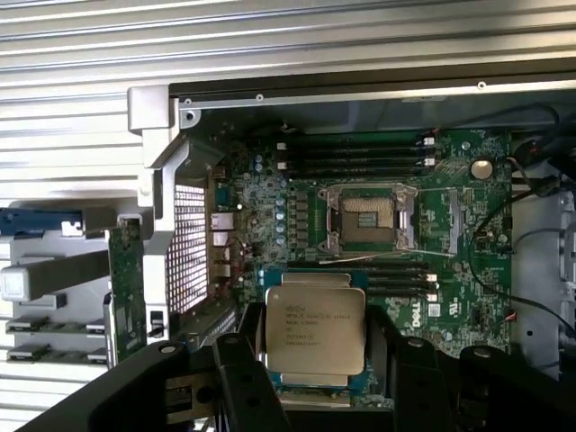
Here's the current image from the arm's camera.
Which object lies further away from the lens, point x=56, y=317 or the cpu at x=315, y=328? point x=56, y=317
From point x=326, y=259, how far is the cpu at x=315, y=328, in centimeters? 25 cm
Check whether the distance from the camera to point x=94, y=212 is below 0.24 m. no
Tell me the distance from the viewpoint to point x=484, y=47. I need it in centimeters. 37 cm
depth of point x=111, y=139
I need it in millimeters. 432 mm
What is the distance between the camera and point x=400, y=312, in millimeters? 373 mm
